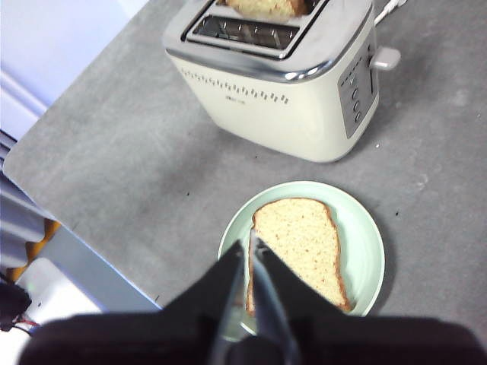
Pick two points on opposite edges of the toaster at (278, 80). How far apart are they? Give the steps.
Actual size ≈ 25.1 cm
Opposite edges: (186, 80), (377, 80)
Size in pixels = 377 - 186 = 191 px
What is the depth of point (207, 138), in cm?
59.0
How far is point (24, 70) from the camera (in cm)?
129.0
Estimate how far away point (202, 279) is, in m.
0.095
